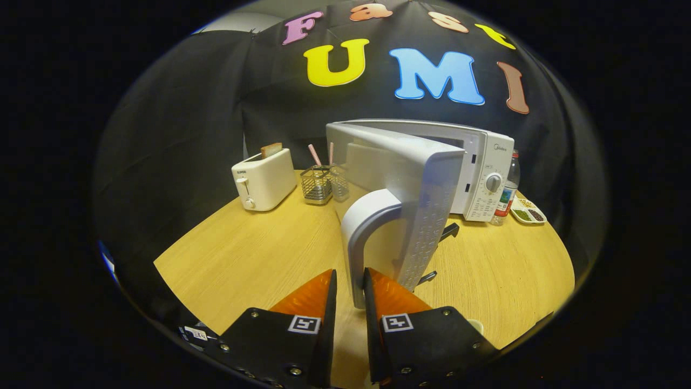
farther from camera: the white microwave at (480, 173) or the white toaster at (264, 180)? the white toaster
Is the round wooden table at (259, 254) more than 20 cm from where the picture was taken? yes
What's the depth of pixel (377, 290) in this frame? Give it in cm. about 10.4 cm
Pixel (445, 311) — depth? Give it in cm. about 6.3 cm
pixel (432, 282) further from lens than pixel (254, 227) no
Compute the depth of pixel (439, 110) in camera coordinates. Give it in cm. about 50.5 cm
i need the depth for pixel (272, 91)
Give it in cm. about 64.8 cm
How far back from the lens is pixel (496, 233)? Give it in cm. about 31.1 cm
